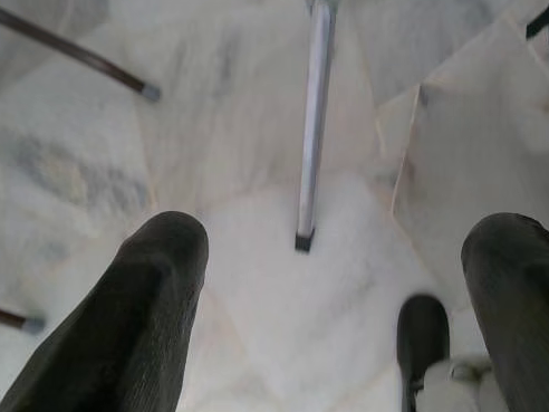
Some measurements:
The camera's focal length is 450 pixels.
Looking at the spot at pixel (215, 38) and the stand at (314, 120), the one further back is the spot at pixel (215, 38).
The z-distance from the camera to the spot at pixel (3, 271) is 71.0 cm.
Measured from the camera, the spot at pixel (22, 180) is 72.8 cm away.
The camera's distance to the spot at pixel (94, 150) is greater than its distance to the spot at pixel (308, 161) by 21.3 cm.
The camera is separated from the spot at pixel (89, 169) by 71.2 cm.
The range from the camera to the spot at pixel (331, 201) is 64.5 cm.
